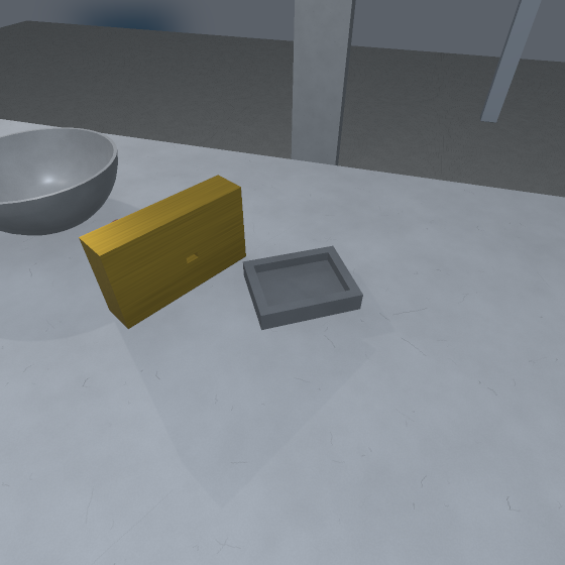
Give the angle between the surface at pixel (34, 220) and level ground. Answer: Approximately 66 degrees.
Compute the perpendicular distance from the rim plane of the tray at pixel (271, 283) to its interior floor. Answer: Approximately 0.8cm.
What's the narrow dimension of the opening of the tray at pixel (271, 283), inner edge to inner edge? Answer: Approximately 4.6cm.
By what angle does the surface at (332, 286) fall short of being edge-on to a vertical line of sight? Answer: Approximately 90 degrees.
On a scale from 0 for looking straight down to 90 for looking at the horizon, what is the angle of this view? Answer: Approximately 47 degrees.
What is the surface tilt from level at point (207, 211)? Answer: Approximately 90 degrees.
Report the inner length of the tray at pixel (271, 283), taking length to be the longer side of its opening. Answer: Approximately 6.2cm.
